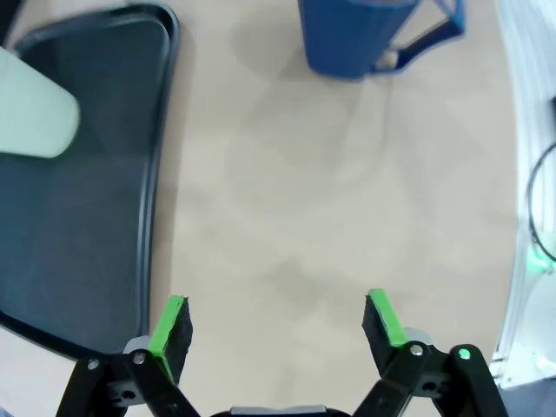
Depth to the surface at (221, 237), please. (Unit: meters) Roughly is fine. ~0.24 metres
From the camera, how far is the surface at (239, 277), in meters? Roughly is fine. ~0.24 metres
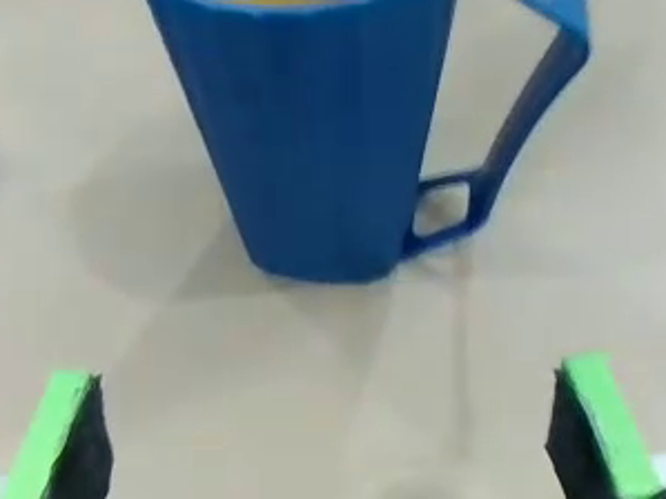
Depth to the surface at (161, 192), please. (Unit: meters) Roughly is fine. ~0.28 metres
From the camera, how far is the surface at (250, 250), in meters? Roughly is fine. ~0.25 metres
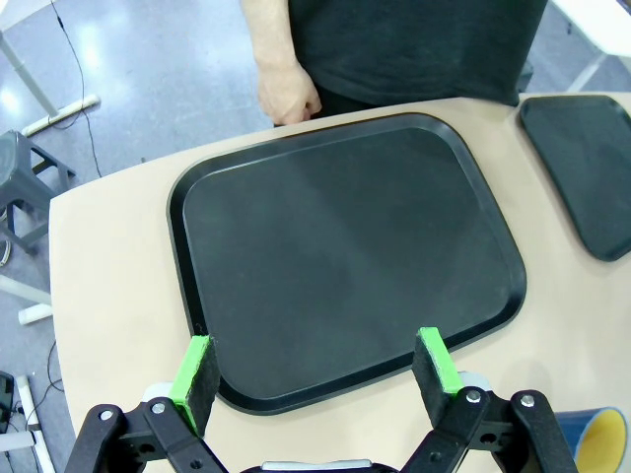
Depth to the surface at (254, 89), please. (Unit: meters) Roughly is fine. ~1.49 metres
From the camera, how far is the surface at (383, 445), in meters? Roughly is fine. ~0.29 metres
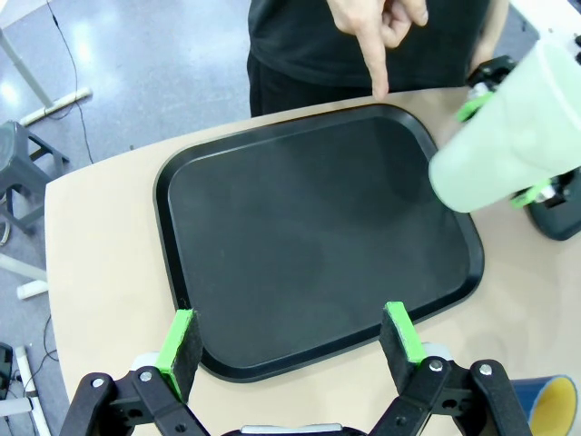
Depth to the surface at (128, 106), please. (Unit: meters) Roughly is fine. ~1.42 metres
From the camera, how far is the surface at (47, 401), in meters? Roughly is fine. ~0.96 metres
